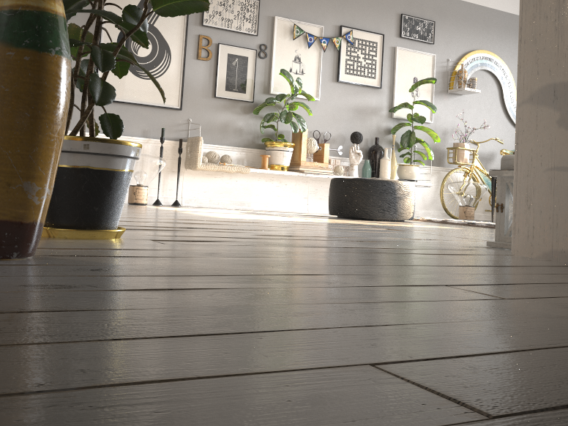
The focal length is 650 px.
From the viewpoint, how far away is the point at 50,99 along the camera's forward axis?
1278 mm

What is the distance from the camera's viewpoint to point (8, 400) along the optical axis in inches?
19.4

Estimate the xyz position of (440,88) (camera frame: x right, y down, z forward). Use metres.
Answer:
(1.83, -1.46, 7.51)

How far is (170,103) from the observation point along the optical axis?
586 centimetres

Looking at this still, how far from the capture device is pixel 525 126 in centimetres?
234

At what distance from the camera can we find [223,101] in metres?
6.15

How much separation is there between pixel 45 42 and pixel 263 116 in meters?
5.15

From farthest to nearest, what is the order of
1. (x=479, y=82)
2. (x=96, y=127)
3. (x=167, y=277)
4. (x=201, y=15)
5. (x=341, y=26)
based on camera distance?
(x=479, y=82), (x=341, y=26), (x=201, y=15), (x=96, y=127), (x=167, y=277)

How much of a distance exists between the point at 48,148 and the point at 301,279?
1.89ft

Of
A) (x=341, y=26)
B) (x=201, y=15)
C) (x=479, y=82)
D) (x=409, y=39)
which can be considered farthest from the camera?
(x=479, y=82)

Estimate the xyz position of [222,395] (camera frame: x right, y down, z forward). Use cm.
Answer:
(-5, 15, 54)

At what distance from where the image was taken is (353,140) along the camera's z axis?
6704 millimetres

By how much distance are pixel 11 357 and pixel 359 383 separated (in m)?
0.32

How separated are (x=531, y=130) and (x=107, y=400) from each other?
83.4 inches

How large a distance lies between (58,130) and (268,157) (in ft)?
16.1

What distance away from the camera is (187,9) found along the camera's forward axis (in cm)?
199

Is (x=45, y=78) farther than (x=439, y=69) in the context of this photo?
No

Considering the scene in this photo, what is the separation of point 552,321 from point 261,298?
440 mm

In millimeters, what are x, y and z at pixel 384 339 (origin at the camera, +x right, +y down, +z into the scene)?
(120, 150, 801)

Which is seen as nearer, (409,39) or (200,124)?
(200,124)

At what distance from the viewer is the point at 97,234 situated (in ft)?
6.22

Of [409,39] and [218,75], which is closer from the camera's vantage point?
[218,75]

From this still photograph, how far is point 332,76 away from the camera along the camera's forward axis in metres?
6.75
